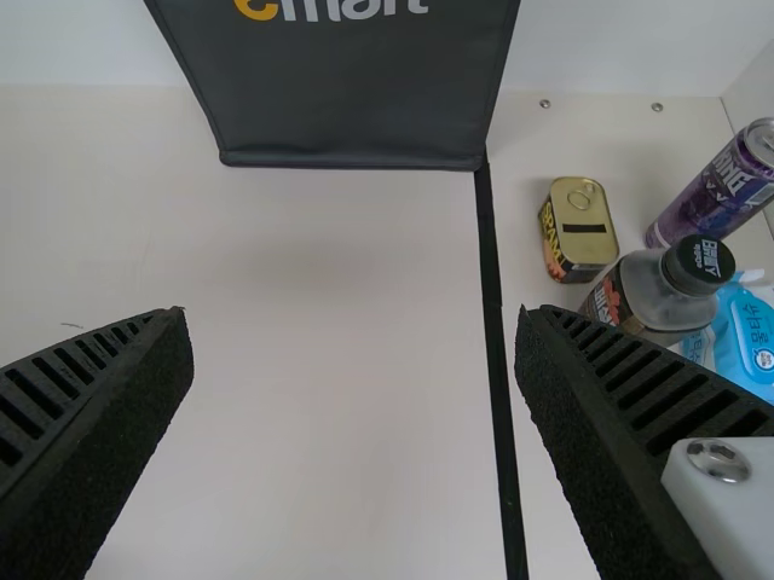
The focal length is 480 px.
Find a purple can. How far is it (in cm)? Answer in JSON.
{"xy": [732, 190], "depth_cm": 40.0}
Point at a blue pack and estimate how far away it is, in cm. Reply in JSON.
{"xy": [734, 347], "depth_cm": 37.6}
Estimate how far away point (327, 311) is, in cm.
47.0
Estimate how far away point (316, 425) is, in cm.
42.4
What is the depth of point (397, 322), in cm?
46.6
